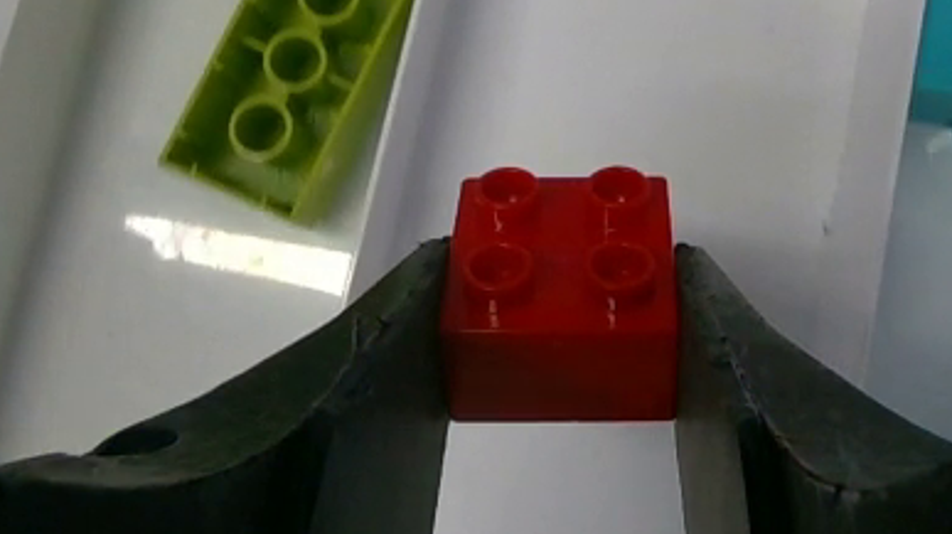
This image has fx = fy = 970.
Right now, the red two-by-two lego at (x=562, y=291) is 2.0 centimeters from the gripper tips.
